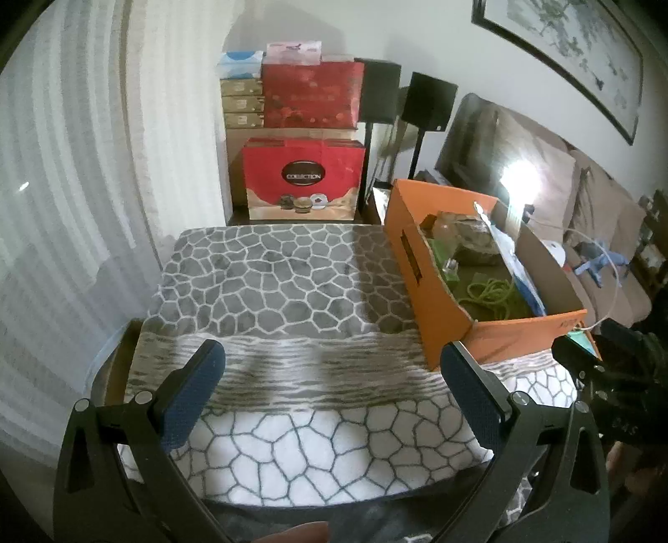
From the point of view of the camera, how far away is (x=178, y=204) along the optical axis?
0.451 metres

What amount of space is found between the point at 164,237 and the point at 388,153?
103.2 cm

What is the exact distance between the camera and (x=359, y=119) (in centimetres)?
74.5

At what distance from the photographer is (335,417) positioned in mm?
220

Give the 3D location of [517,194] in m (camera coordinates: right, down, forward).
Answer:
(0.536, -0.218, 0.582)

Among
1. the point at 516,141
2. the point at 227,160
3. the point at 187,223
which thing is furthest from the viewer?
the point at 516,141

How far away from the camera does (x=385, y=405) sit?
231 millimetres

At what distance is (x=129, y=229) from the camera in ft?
1.158

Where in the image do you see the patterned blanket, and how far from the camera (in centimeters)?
(267, 288), 33.4 centimeters

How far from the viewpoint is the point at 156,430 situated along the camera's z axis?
52 millimetres

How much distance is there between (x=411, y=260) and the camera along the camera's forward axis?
33.1 cm

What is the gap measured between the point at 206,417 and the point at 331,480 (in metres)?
0.133

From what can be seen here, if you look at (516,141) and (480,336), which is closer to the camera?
(480,336)

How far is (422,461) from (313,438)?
10.7 centimetres

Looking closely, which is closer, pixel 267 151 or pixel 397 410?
pixel 397 410

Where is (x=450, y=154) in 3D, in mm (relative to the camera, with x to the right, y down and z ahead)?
(564, -544, 1044)

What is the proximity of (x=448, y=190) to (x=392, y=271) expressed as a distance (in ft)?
0.650

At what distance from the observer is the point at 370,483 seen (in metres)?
0.169

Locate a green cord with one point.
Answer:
[493, 293]
